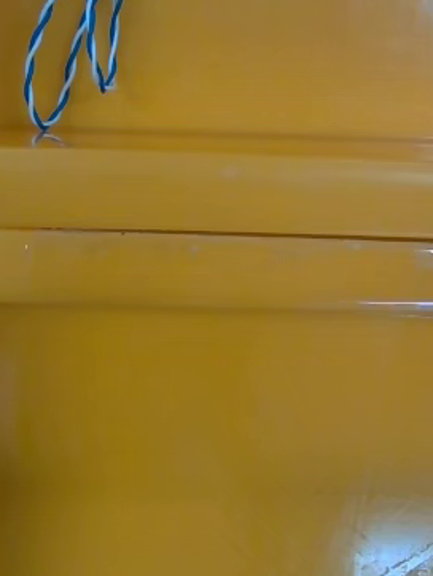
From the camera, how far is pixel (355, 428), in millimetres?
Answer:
210 millimetres
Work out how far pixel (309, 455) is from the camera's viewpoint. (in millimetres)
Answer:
211 millimetres
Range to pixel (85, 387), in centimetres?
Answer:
19.9 centimetres
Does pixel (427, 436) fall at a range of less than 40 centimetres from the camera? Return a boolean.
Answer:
True
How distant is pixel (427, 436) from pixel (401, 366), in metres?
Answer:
0.028 metres
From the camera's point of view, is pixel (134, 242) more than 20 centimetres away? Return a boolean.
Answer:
False
